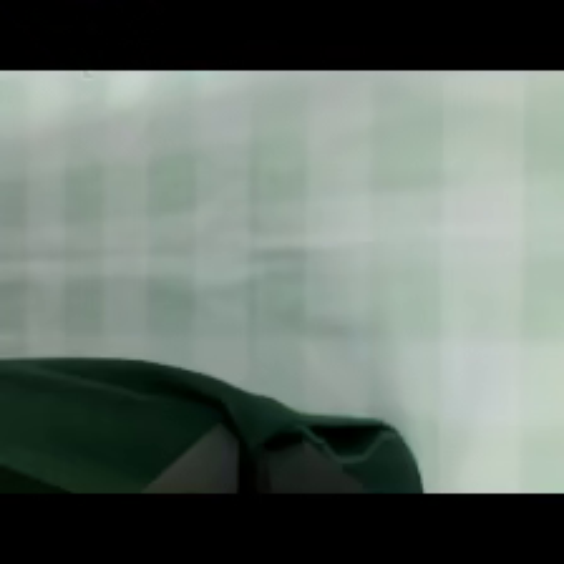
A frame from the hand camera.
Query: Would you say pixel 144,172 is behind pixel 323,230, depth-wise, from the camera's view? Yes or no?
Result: yes
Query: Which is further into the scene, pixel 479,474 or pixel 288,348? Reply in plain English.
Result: From the camera's viewpoint, the farther of pixel 479,474 and pixel 288,348 is pixel 288,348.
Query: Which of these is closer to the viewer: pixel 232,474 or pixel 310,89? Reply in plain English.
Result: Looking at pixel 232,474 and pixel 310,89, what sits nearer the lens is pixel 232,474.
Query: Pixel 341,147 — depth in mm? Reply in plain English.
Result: The estimated depth of pixel 341,147 from the camera is 346 mm.
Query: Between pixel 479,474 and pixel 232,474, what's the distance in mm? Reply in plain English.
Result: A straight line from pixel 479,474 to pixel 232,474 would be 213 mm long.
